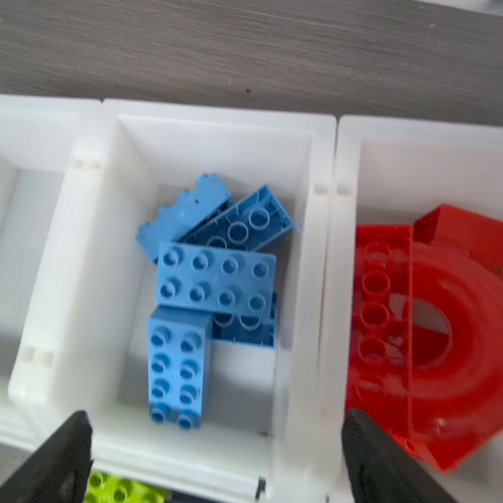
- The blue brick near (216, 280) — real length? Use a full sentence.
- At its longest, the blue brick near (216, 280) measures roughly 2.4 inches.
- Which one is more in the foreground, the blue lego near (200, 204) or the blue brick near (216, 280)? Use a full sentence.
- Of the blue lego near (200, 204) and the blue brick near (216, 280), the camera is closer to the blue brick.
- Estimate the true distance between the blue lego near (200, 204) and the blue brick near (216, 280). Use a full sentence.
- Going straight from the blue lego near (200, 204) to the blue brick near (216, 280) covers 1.9 inches.
